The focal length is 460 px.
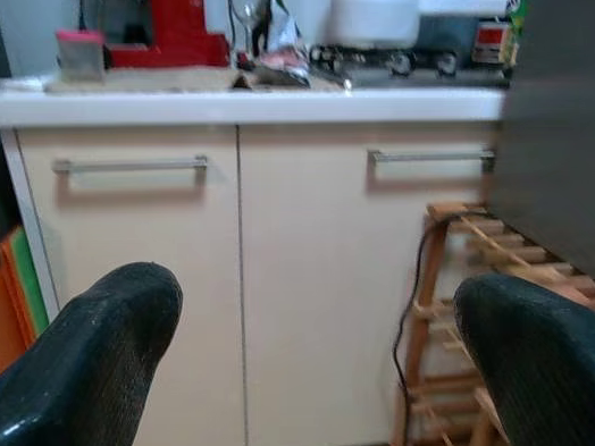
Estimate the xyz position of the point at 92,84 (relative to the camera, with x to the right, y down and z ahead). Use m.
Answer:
(-0.285, -0.192, 0.642)

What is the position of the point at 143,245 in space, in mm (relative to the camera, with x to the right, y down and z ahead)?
(-222, 33, 663)

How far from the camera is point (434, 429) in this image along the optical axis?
843mm

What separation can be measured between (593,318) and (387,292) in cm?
72.5

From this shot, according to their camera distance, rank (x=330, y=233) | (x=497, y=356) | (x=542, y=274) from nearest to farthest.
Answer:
(x=497, y=356), (x=542, y=274), (x=330, y=233)

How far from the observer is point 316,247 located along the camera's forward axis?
727mm

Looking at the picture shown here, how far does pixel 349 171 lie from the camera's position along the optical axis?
2.253 ft

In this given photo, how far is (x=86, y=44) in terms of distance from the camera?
642mm

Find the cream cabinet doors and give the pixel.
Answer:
[221,300]

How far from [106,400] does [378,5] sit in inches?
37.12

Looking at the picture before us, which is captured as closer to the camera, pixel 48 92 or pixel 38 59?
pixel 48 92

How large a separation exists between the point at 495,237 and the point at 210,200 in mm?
396

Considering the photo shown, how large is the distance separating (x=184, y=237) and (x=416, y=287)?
1.248 feet

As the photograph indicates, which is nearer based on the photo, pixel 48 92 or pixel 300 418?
pixel 48 92

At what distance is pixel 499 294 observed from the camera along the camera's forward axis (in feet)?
0.290

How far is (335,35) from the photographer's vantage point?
94.6 cm

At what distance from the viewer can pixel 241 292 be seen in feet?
2.407

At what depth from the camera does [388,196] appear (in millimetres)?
713
